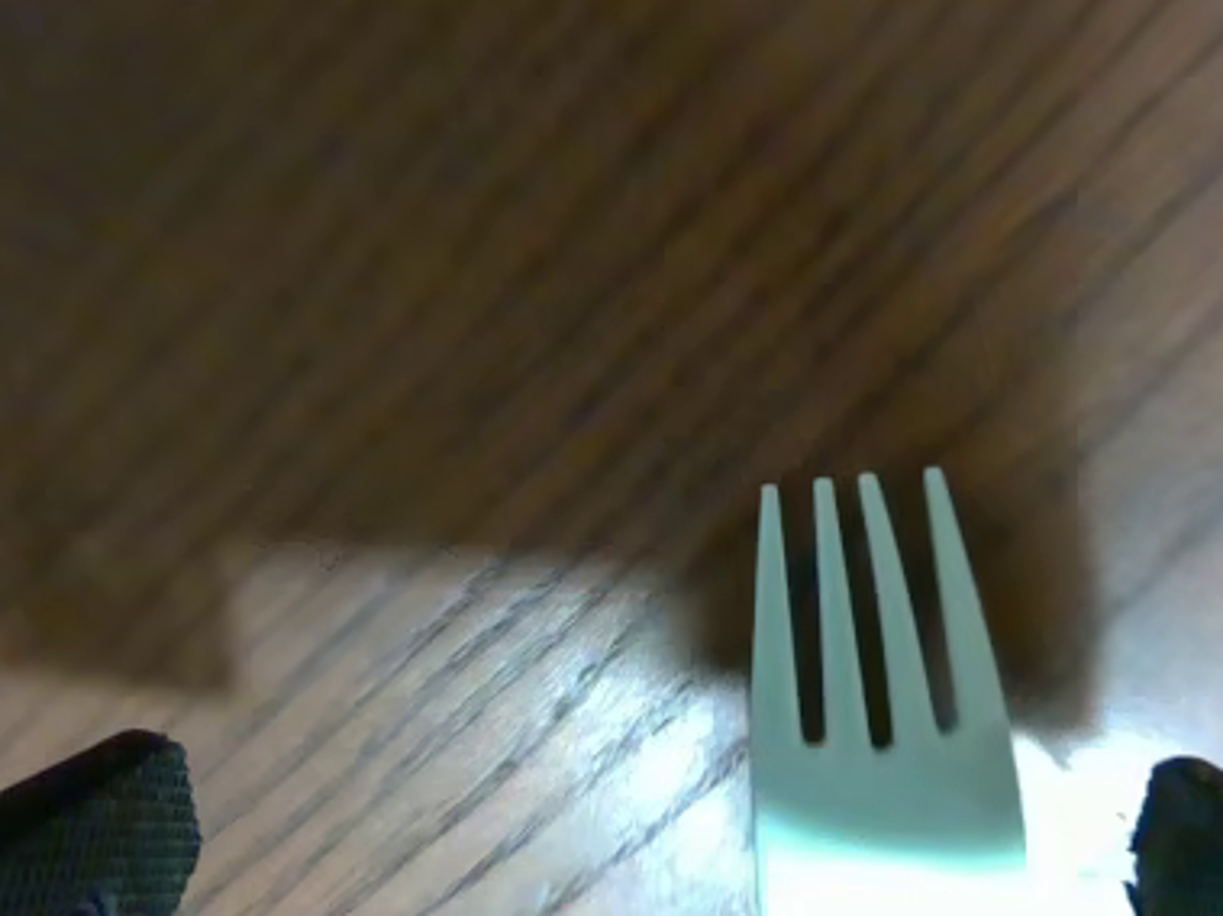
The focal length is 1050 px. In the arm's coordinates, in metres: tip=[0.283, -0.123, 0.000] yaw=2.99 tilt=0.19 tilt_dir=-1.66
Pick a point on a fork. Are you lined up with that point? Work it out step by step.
Fork: at (892, 820)
Where the gripper would land: (655, 752)
Offset right in the image ≈ 0.021 m
Offset up in the image ≈ 0.002 m
Image right, in the arm's axes = (cos(yaw), sin(yaw)) = (cos(2.99), sin(2.99)) = (-0.989, 0.151)
Image up, in the arm's axes = (-sin(yaw), cos(yaw)) = (-0.151, -0.989)
Move = offset right × image right + offset up × image up = 0.021 × (-0.989, 0.151) + 0.002 × (-0.151, -0.989) = (-0.021, 0.001) m
Goal = tip + move = (0.283, -0.123) + (-0.021, 0.001) = (0.262, -0.122) m
Distance to move = √((-0.021)² + 0.001²) = 0.021 m
Lined up (within 0.02 m)? 0.021 ≥ 0.02, so no
